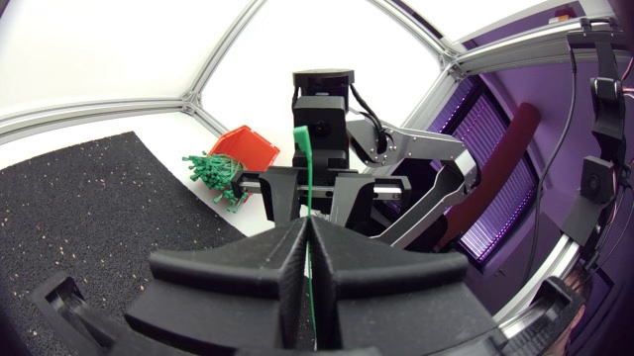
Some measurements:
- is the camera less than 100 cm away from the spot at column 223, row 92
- Yes
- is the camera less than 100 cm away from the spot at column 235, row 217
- Yes
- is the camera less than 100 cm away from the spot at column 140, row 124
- Yes
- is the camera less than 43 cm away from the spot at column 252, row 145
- No
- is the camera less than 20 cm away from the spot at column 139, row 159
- No
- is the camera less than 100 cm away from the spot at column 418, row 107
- Yes
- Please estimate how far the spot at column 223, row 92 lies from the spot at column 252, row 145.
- Approximately 27.2 cm
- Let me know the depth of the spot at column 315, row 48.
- Approximately 71.7 cm
